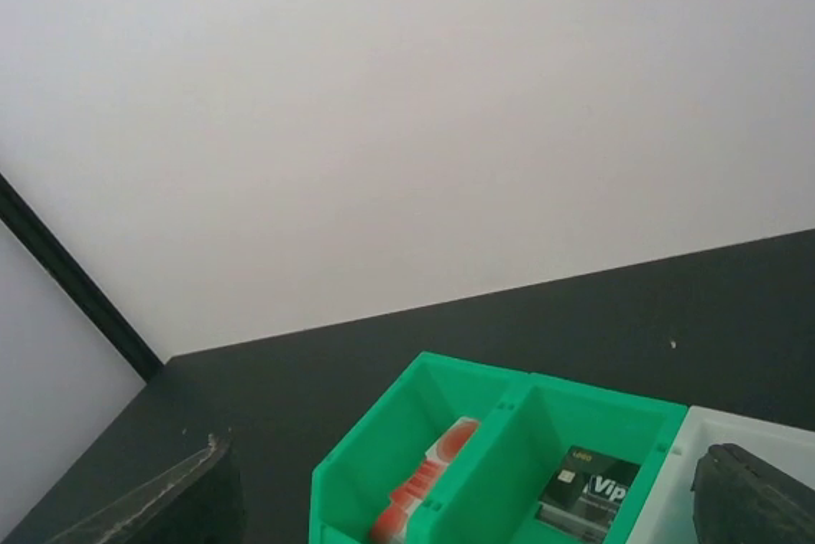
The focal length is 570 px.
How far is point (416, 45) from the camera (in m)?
0.554
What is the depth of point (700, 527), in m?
0.092
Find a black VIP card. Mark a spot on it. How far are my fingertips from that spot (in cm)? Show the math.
Where the fingertips would meet: pixel (469, 477), depth ≈ 9.6 cm
Black VIP card: pixel (584, 494), depth ≈ 39.4 cm
Forward = object depth - fingertip depth = 39.4 - 9.6 = 29.8 cm
Right of the fingertips ≈ 9.0 cm
Down from the fingertips ≈ 11.6 cm
Distance = √(forward² + right² + down²) = √(29.8² + 9.0² + 11.6²) = 33.2 cm
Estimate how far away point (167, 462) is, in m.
0.679
